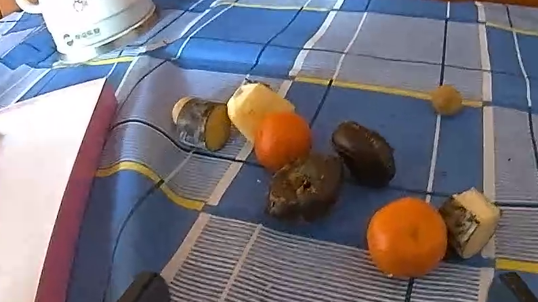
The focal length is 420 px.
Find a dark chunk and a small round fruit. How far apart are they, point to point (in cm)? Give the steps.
Dark chunk: at (364, 150), depth ≈ 24.8 cm
Small round fruit: at (405, 233), depth ≈ 19.9 cm
Gap across the image ≈ 4.4 cm
Depth gap = 24.8 − 19.9 = 4.9 cm
Distance = √(gap across the image² + depth gap²) = √(4.4² + 4.9²) = 6.6 cm
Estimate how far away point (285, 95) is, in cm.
35.2
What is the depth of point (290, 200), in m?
0.229
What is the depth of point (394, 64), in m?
0.375
